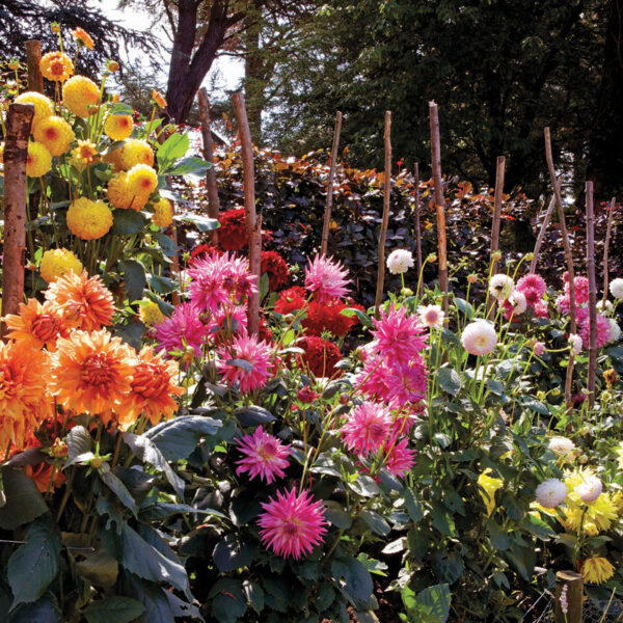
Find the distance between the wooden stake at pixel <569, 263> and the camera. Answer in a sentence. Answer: The range from the camera to the wooden stake at pixel <569, 263> is 3.49 m.
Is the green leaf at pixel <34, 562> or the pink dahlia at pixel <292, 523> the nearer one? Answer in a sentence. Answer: Of the green leaf at pixel <34, 562> and the pink dahlia at pixel <292, 523>, the camera is closer to the green leaf.
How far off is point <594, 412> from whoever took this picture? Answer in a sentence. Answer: The distance between the lens and point <594, 412> is 3.21 m.
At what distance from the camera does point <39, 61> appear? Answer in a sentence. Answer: Measured from the camera, point <39, 61> is 2.39 m away.
